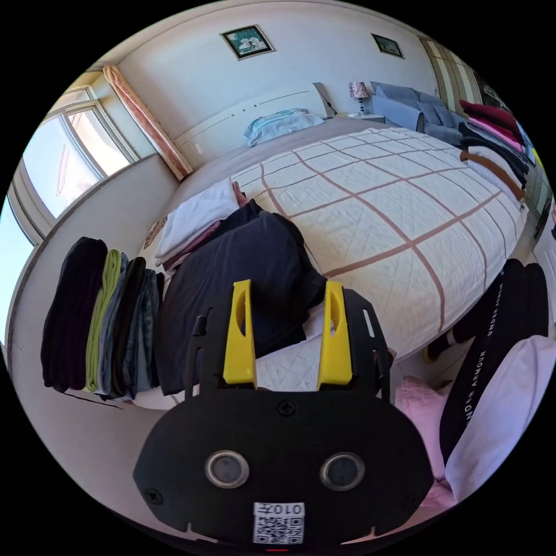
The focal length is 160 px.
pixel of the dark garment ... column 243, row 271
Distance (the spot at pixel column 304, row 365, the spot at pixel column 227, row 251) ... 228 mm
